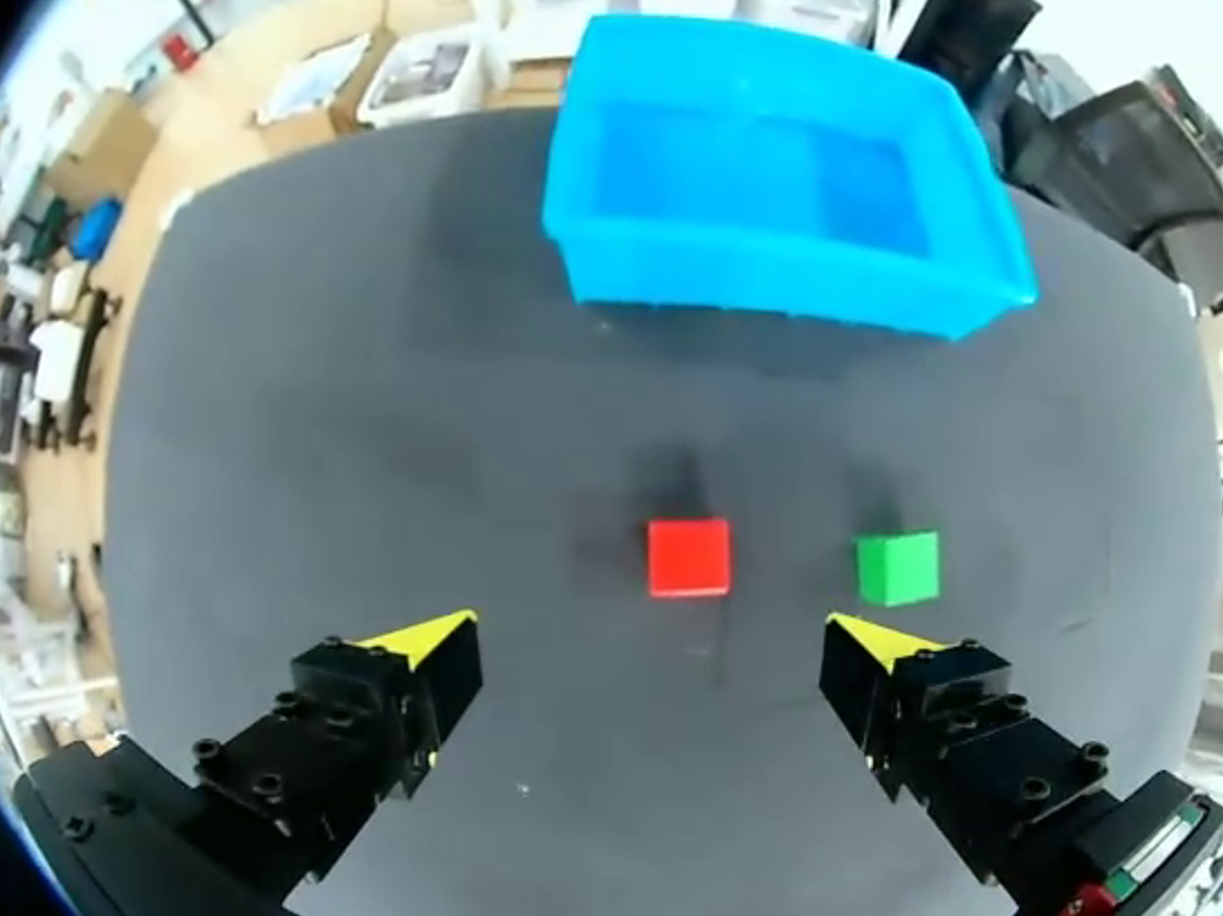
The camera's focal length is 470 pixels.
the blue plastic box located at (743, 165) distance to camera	10 inches
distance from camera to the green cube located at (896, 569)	7 inches
